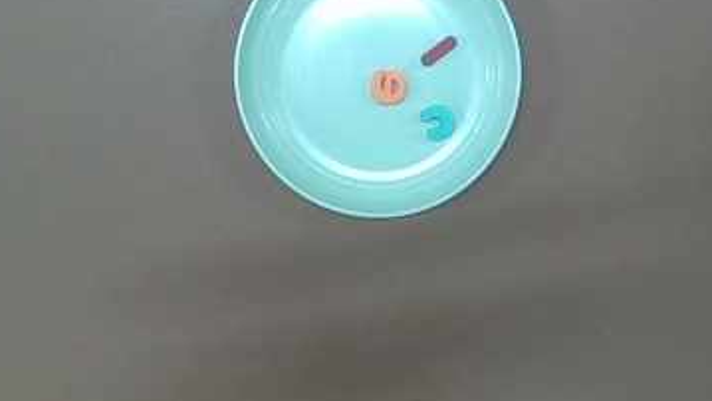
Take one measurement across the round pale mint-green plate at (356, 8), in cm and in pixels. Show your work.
Actual size ≈ 19.7 cm
Opposite edges: (235, 73), (520, 73)
Size in pixels = 520 - 235 = 285 px
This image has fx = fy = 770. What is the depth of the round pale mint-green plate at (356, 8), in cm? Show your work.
Depth = focal length · actual size / size in pixels = 770 · 19.7 / 285 = 53.2 cm
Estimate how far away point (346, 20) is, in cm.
54.0
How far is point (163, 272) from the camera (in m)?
0.574
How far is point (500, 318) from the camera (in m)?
0.584
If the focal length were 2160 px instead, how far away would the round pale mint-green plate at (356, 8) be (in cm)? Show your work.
Depth = focal length · actual size / size in pixels = 2160 · 19.7 / 285 = 149.3 cm
